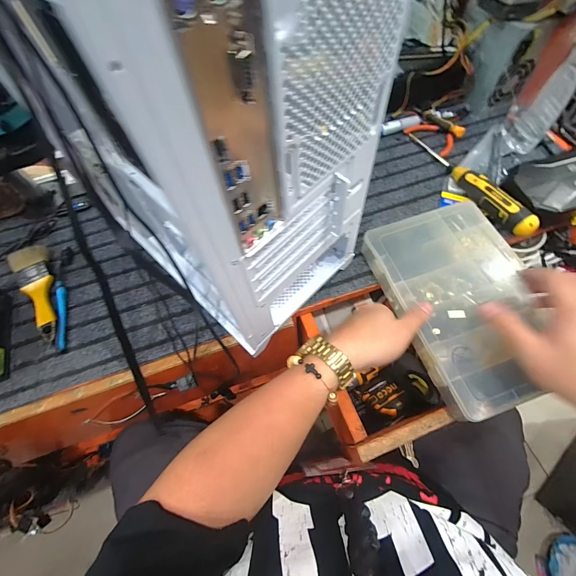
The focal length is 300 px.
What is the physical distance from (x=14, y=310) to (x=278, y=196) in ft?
1.643

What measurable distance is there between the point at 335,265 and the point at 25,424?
2.296 ft

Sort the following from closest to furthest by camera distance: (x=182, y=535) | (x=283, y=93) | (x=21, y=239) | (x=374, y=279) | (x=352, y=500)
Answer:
(x=283, y=93) → (x=182, y=535) → (x=352, y=500) → (x=374, y=279) → (x=21, y=239)

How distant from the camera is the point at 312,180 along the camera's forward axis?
0.244m

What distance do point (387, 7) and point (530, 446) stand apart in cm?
131.3

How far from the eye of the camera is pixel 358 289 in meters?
0.462

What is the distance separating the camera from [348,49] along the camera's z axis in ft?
0.597

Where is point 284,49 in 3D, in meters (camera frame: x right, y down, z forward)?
(-0.002, -0.118, 0.149)

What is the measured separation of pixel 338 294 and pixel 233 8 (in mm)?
368

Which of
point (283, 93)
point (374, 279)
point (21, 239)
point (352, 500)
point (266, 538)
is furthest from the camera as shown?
point (21, 239)

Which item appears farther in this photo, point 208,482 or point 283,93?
point 208,482

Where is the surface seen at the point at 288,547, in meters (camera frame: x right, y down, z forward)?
(0.000, 0.234, 0.272)

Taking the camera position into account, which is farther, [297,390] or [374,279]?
[374,279]

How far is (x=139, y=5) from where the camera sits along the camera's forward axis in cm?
9.9

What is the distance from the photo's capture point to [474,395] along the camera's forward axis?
0.347 meters

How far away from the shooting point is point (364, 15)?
175mm

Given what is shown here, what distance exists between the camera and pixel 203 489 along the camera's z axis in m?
0.273

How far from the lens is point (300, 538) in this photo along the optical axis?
0.944 feet

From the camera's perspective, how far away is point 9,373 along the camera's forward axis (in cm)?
42.3

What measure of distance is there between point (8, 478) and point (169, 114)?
602 mm

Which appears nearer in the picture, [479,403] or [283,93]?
[283,93]

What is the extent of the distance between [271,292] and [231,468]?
17.2cm

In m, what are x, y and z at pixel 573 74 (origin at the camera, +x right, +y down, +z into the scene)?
(0.451, -0.338, 0.477)
